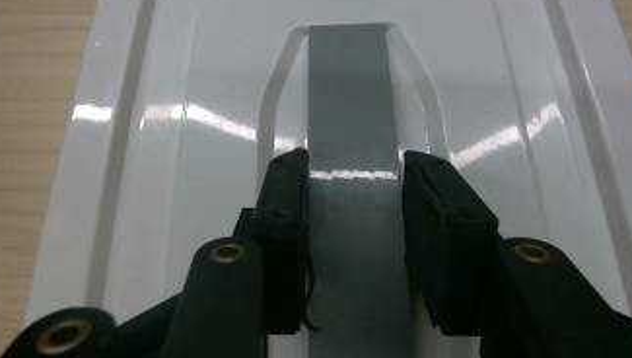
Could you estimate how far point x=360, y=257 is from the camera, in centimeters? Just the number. 9.0
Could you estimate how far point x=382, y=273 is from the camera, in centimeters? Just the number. 8.8
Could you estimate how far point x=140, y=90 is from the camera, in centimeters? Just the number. 13.8
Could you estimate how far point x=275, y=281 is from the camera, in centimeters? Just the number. 7.6
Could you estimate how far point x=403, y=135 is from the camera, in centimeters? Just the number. 11.2
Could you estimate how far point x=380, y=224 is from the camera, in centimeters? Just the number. 9.2
